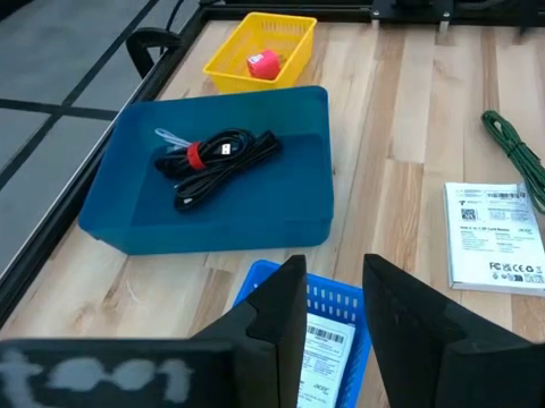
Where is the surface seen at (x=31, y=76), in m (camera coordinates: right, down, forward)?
(-1.515, -0.806, 2.450)

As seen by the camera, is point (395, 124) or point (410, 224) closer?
point (410, 224)

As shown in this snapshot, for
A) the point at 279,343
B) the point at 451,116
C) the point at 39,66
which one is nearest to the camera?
the point at 279,343

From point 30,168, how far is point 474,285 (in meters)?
2.115

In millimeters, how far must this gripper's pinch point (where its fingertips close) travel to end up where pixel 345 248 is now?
280

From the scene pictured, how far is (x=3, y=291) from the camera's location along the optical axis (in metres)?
0.413

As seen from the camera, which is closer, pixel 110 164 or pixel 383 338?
pixel 383 338

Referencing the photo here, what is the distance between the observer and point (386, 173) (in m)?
0.425

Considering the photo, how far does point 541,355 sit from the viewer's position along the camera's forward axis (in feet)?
0.120

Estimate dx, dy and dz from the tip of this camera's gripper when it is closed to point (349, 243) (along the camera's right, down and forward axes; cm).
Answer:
(6.2, 2.1, 27.6)

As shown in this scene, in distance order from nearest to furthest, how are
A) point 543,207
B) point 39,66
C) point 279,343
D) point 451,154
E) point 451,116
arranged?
point 279,343 < point 543,207 < point 451,154 < point 451,116 < point 39,66

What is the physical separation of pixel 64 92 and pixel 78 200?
215.0cm

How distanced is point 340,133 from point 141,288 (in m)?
0.301

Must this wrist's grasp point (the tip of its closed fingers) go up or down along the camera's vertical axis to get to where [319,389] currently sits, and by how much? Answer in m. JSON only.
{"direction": "down", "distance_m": 0.120}

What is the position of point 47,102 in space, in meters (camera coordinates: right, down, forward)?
(-1.301, -0.589, 2.244)

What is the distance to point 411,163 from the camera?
1.402 feet

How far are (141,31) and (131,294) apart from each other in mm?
445

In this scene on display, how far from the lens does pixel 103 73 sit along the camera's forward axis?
2333 mm

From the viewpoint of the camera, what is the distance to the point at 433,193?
0.399 meters

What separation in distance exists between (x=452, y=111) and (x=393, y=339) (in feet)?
1.519

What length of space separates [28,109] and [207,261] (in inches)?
91.74

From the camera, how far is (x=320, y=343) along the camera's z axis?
0.290 m

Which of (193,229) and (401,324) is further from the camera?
(193,229)

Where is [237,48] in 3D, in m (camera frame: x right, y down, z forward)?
(-0.051, -0.236, 0.563)

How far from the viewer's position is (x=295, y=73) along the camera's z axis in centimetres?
53.9

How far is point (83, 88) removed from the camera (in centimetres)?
226.5

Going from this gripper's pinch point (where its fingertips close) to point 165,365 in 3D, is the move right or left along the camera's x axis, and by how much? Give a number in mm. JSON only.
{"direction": "left", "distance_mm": 30}
